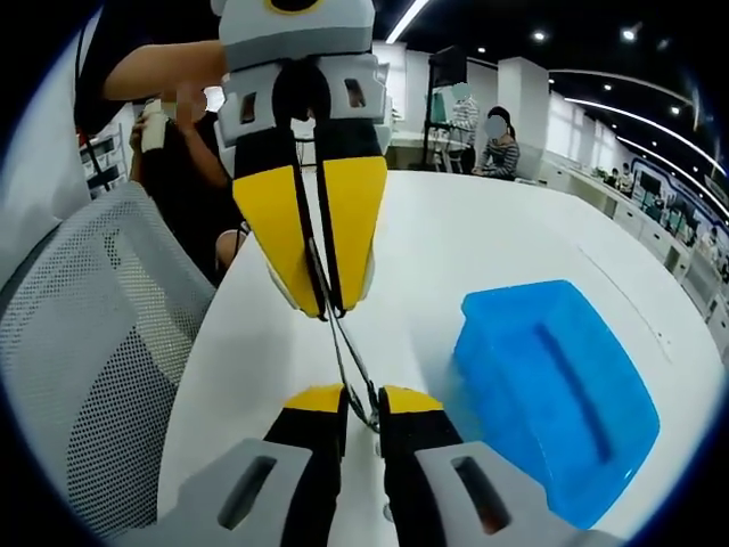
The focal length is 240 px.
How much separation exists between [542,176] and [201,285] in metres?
3.757

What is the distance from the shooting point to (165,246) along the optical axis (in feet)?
0.560

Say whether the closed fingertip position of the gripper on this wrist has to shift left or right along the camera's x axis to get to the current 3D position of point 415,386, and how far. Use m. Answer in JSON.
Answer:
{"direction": "right", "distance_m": 0.029}

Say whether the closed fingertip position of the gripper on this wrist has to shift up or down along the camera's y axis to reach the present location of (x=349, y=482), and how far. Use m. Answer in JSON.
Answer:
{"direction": "down", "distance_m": 0.051}

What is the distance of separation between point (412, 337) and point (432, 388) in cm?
4.6

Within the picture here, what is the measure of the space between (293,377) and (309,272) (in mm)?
118

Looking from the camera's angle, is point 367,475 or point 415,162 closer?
point 367,475

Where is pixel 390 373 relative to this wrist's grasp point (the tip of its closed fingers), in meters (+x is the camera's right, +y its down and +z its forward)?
(0.012, 0.004, 0.032)

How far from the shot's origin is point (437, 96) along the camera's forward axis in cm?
135.4

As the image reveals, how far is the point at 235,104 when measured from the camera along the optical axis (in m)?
0.072

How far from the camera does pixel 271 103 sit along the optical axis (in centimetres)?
7.3

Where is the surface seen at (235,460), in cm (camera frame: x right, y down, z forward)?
(-3.5, 4.9, 4.3)

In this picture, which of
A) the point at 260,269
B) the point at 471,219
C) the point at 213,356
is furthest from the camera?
the point at 471,219

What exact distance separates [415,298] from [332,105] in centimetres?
17.6

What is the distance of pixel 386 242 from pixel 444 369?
0.606 feet

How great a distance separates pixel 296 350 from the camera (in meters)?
0.170

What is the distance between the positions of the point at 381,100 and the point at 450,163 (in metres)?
2.286

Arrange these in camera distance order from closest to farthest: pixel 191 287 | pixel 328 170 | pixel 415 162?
pixel 328 170 < pixel 191 287 < pixel 415 162

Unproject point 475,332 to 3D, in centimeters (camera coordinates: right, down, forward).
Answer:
(6.5, 3.2, 13.0)

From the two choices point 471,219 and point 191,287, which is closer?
point 191,287

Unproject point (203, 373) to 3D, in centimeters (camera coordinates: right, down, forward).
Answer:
(-12.6, 7.4, 14.3)

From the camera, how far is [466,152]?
1915mm

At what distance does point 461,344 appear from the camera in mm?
152

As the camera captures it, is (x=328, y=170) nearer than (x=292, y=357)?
Yes

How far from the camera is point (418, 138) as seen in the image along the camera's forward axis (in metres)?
1.845

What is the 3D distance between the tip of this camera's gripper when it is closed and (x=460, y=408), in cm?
6.3

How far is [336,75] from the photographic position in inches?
3.19
